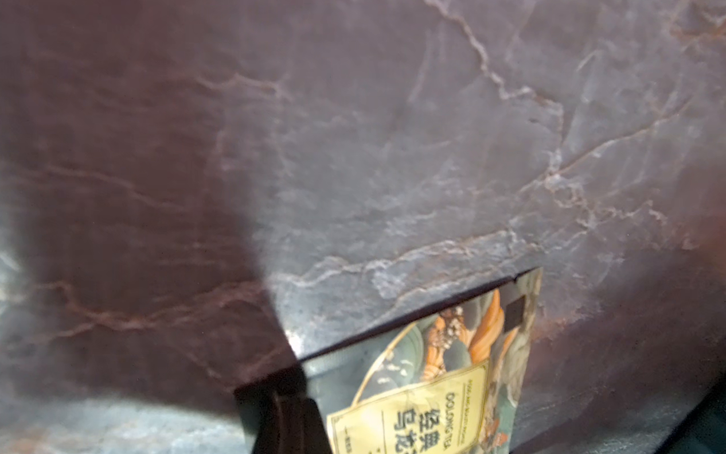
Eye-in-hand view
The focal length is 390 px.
Taking depth into account, the spot at x=256, y=146 and the spot at x=610, y=414 are 21 cm apart.
Measured from the camera, the spot at x=636, y=158 is 12 cm away.
The depth at the spot at x=256, y=146 is 6 cm.
From the look of it, the spot at x=610, y=414 is 21 cm from the camera.
The spot at x=314, y=297 sits 8 cm from the camera.
